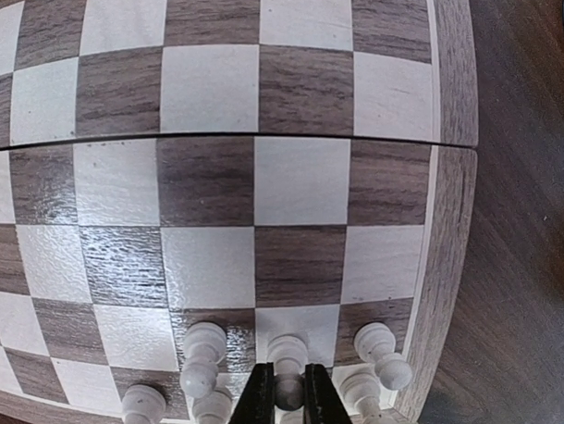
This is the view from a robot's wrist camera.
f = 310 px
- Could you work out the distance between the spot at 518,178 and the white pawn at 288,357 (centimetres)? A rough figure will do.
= 15
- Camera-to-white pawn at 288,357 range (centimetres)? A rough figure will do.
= 10
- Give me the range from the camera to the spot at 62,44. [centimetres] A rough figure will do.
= 8
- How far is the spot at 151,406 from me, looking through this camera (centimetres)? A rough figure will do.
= 10
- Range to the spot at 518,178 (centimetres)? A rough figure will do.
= 14
